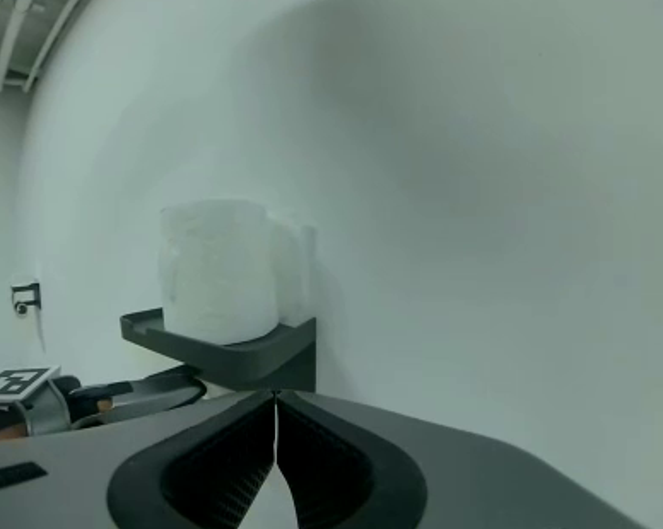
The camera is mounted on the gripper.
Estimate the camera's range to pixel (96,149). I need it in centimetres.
36.8
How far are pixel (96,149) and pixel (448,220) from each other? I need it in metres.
0.626
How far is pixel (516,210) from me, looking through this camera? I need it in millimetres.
165
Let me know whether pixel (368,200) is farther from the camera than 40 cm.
no
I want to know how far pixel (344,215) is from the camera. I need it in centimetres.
20.8
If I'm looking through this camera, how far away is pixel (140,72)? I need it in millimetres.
313
